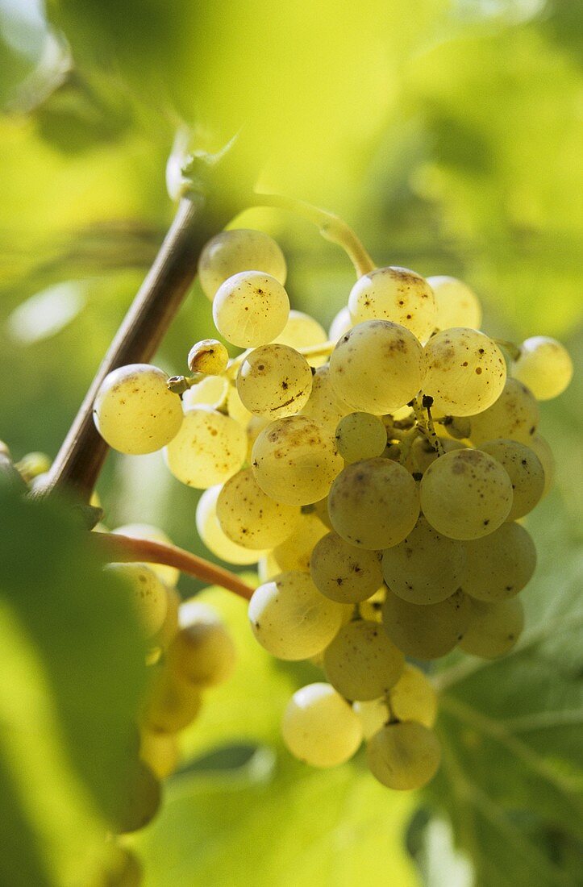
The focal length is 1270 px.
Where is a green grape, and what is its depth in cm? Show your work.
Location: (293, 617)
Edges: (252, 596), (333, 637)
Size in the image = √((333 − 252)² + (637 − 596)²) = 91 px
Physical size ≈ 1.5 cm
Depth = focal length × physical size ÷ size in the image = 1270 × 1.5 ÷ 91 = 20.9 cm
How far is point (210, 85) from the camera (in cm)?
16.4
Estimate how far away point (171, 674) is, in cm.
25.2
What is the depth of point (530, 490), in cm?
21.0
